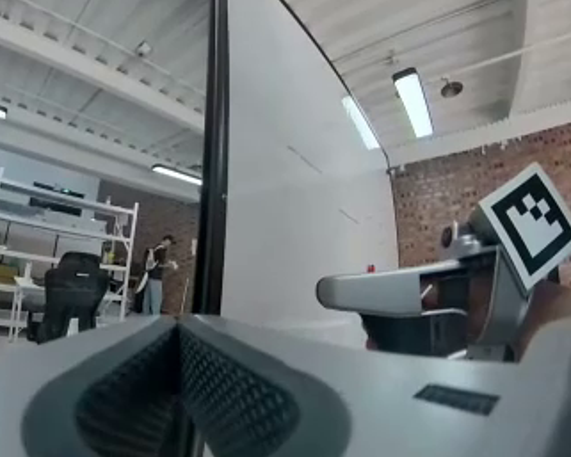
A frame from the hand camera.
- I'd like the distance from the camera to the point at (93, 40).
- Looking through the camera, the point at (93, 40) is about 1.66 metres away.
- Say which is more distant from the camera: the point at (73, 328) or the point at (329, 328).
- Given the point at (73, 328) and the point at (329, 328), the farther one from the lens is the point at (73, 328).
- Camera distance of the point at (59, 297)?
- The depth of the point at (59, 297) is 1.70 metres.
